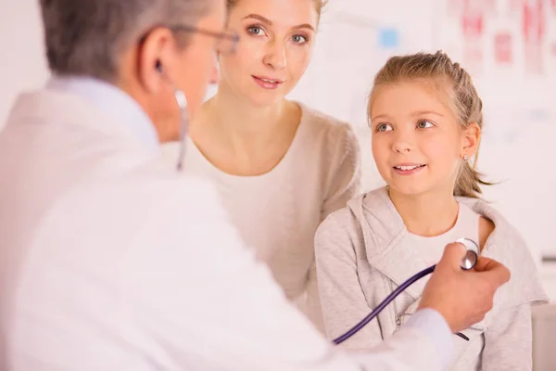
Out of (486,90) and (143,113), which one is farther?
(486,90)

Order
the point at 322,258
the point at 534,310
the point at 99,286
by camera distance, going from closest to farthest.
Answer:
the point at 99,286
the point at 322,258
the point at 534,310

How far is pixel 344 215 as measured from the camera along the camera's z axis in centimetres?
149

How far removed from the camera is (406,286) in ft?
4.11

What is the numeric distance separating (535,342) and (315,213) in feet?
3.00

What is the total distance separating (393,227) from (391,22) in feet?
3.31

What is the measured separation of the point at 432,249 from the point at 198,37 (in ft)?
2.46

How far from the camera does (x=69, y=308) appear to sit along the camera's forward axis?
78 centimetres

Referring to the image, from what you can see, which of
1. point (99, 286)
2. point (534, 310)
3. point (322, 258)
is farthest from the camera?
point (534, 310)

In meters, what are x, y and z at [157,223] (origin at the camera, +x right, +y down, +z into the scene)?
(-0.12, 0.04, 0.78)

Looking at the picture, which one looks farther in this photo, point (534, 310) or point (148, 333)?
point (534, 310)

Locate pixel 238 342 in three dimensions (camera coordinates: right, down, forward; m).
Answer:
(-0.04, 0.17, 0.81)

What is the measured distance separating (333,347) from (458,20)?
1.68 m

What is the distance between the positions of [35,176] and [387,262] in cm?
79

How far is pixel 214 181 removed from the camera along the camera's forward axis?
5.13ft

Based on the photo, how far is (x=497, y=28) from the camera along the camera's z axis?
2.38 metres

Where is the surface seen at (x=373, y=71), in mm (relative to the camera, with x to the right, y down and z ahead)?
(288, -341, 2277)

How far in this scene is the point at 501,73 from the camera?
2.37 meters

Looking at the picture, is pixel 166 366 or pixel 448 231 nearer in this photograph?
pixel 166 366

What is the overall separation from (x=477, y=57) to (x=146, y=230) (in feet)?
5.98

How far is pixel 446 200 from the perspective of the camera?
4.92 ft

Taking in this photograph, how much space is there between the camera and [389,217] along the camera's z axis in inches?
57.6

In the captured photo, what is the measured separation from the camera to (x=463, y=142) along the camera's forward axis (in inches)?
58.3
